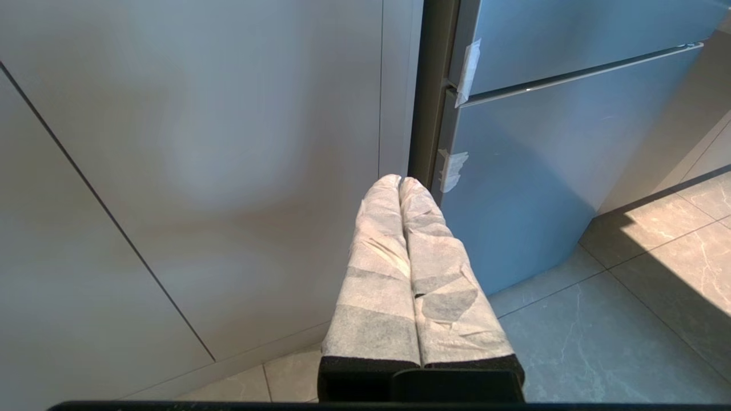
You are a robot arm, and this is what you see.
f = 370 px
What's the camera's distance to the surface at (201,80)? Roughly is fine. From the lens, the surface at (201,80) is about 50 cm away.
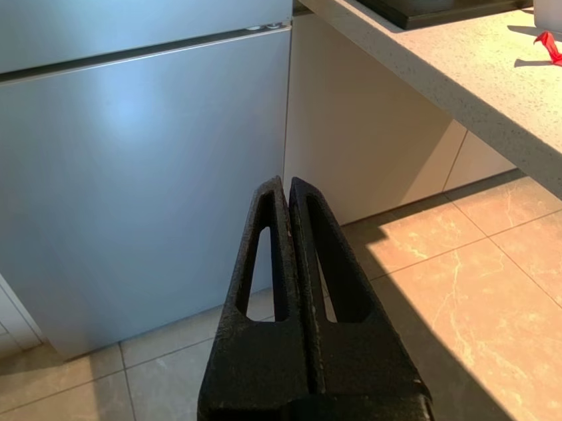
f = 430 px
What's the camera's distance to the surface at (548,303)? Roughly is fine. From the lens, the surface at (548,303) is about 133 cm away.
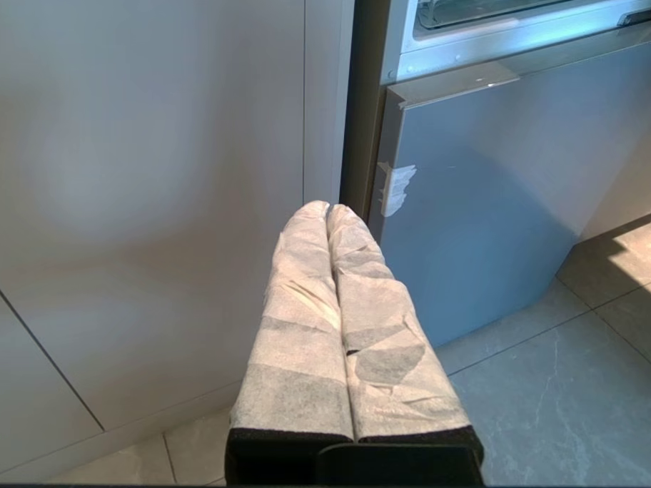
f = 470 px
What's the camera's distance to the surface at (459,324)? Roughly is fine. From the lens, the surface at (459,324) is about 124 cm away.
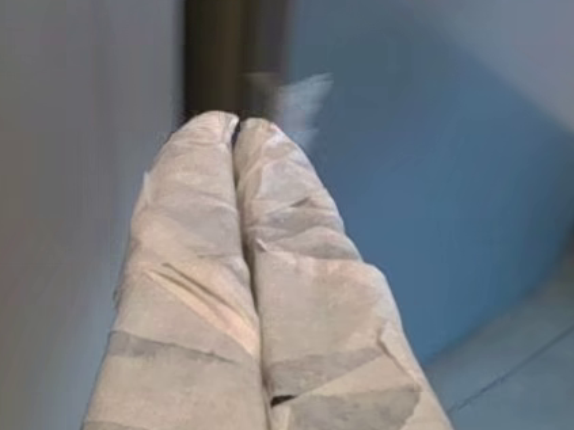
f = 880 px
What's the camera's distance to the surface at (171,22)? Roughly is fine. From the lens, the surface at (171,22) is about 67 cm away.
